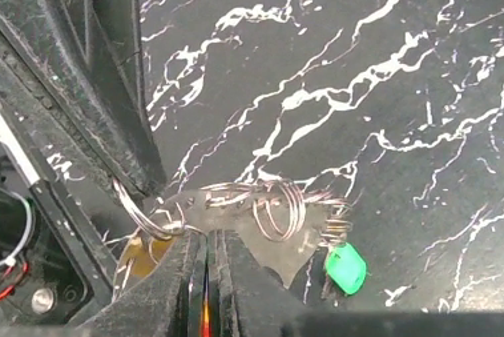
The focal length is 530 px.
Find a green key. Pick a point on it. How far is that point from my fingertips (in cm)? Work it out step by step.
Where the fingertips would meet: at (191, 231), depth ≈ 14.9 cm
Green key: at (343, 269), depth ≈ 32.5 cm
Forward = object depth - fingertip depth = 32.5 - 14.9 = 17.6 cm
Right of the fingertips ≈ 8.5 cm
Down from the fingertips ≈ 4.3 cm
Total distance = sqrt(forward^2 + right^2 + down^2) = sqrt(17.6^2 + 8.5^2 + 4.3^2) = 20.0 cm
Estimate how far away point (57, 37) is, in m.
0.12
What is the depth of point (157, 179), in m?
0.14
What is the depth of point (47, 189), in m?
0.45
